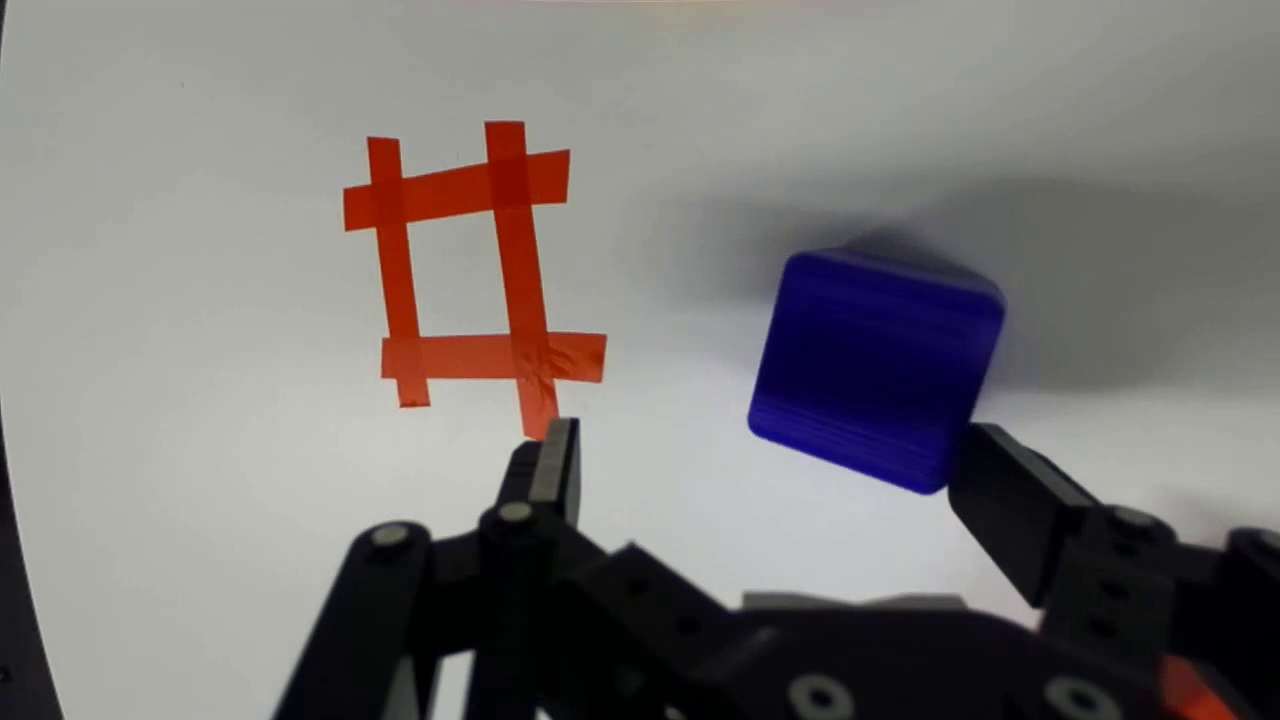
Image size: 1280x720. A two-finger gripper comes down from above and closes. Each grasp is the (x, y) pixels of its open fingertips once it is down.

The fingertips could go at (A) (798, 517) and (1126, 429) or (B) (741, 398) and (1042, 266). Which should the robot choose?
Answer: B

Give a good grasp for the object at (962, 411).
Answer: [[755, 323], [1029, 392]]

